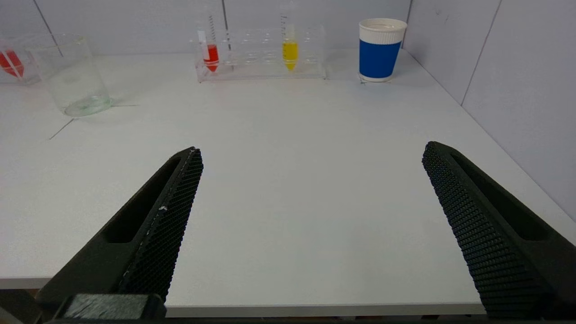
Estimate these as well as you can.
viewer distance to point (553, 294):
6.2 centimeters
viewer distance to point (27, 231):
28.0 centimeters
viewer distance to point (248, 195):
31.1 centimeters
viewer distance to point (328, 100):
47.4 centimeters
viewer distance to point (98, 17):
63.5 centimeters
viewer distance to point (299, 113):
44.5 centimeters
